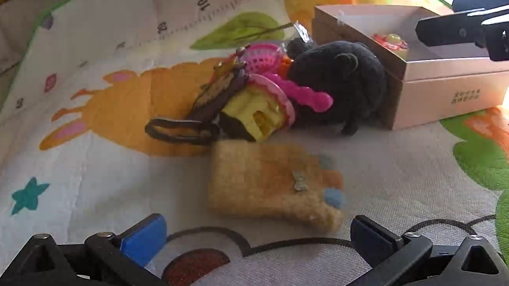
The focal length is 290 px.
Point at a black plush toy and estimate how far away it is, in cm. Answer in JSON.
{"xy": [345, 70], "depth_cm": 20.2}
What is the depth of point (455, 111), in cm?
24.8
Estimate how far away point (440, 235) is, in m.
0.16
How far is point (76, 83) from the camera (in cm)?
37.4
